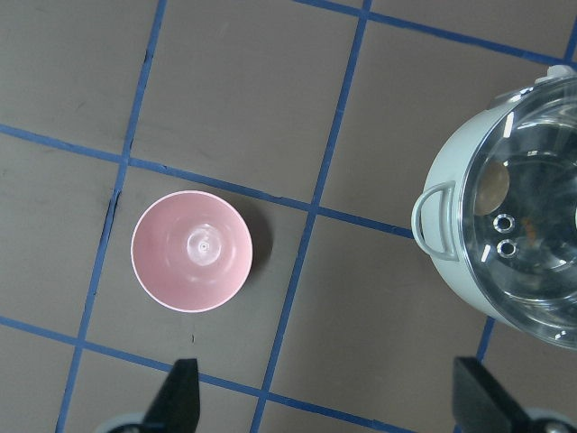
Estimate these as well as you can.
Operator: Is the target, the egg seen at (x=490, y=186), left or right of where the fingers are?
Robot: Right
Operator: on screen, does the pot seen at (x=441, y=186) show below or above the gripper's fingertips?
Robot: Above
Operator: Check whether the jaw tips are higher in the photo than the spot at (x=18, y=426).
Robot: Yes
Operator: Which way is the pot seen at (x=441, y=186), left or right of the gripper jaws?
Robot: Right
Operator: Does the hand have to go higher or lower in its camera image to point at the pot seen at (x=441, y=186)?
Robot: Up
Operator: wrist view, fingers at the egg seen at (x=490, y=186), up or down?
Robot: Up
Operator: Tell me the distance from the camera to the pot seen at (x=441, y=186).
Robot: 383mm
